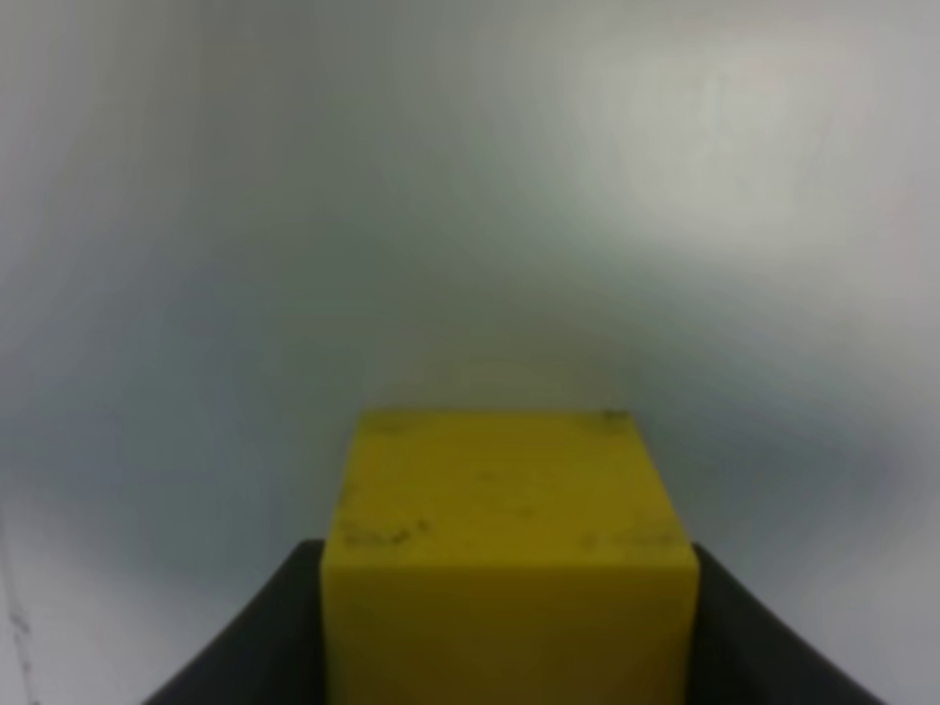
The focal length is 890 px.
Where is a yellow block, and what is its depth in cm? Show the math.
Pixel: (510, 564)
Edge pixels: (323, 558), (693, 558)
Apparent size = 693 - 323 = 370 px
True size ≈ 4.0 cm
Depth = focal length × true size / apparent size = 890 × 4.0 / 370 = 9.6 cm
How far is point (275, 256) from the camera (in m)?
0.121
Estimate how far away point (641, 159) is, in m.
0.115
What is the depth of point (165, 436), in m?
0.132
